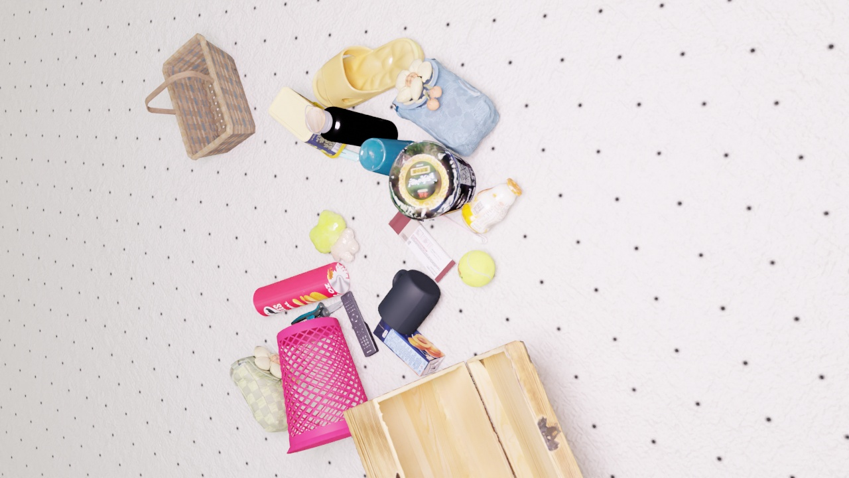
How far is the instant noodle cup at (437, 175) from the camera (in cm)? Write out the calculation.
Endpoints: (389, 180), (476, 180)
Physical size ≈ 15.4 cm
Apparent size = 476 − 389 = 87 px
Focal length ≈ 610 px
Distance = focal length × physical size / apparent size = 610 × 15.4 / 87 = 108.0 cm
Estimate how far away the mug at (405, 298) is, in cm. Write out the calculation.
Endpoints: (425, 274), (390, 327)
Physical size ≈ 11.9 cm
Apparent size = √((425 − 390)² + (327 − 274)²) = 64 px
Distance = focal length × physical size / apparent size = 610 × 11.9 / 64 = 113.4 cm
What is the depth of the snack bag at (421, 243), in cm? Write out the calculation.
Endpoints: (395, 215), (446, 274)
Physical size ≈ 14.8 cm
Apparent size = √((446 − 395)² + (274 − 215)²) = 78 px
Distance = focal length × physical size / apparent size = 610 × 14.8 / 78 = 115.7 cm
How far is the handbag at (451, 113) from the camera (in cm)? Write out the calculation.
Endpoints: (399, 72), (487, 135)
Physical size ≈ 18.9 cm
Apparent size = √((487 − 399)² + (135 − 72)²) = 108 px
Distance = focal length × physical size / apparent size = 610 × 18.9 / 108 = 106.8 cm
